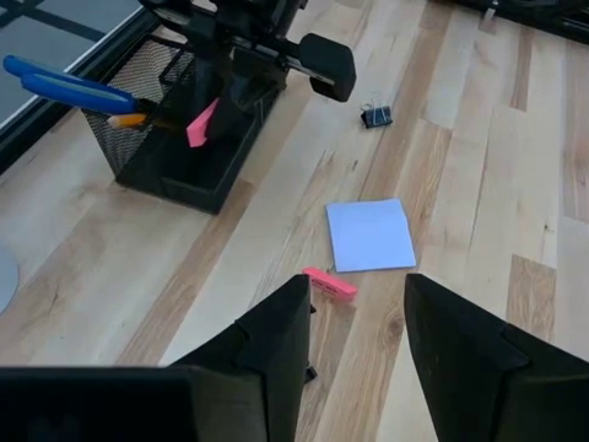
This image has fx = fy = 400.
how much do we translate the arm in the plane perpendicular to the gripper's axis to target the blue-handled scissors at (47,81)
The lateral and vertical move bringing the gripper in line with the blue-handled scissors at (47,81) is 18.5 cm to the left and 5.6 cm up.
Does the organizer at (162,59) appear on the left or right relative to the tool tip?
The side of the gripper that the organizer is on is the left.
Along the gripper's axis, how far is the blue-handled scissors at (47,81) ahead of the jaws?
Depth-wise, along the approach, the blue-handled scissors at (47,81) lie in front of the fingers by 16.6 cm.
How far is the organizer from the tool's pointing line, up or down, in the wrist camera image?
In the end effector's frame, the organizer's up/down displacement from the approach line is 7.5 cm up.
How far forward is the organizer, measured from the fingertips along where the gripper points?
In the gripper's forward direction, the gap from the tips to the organizer measures 31.9 cm.
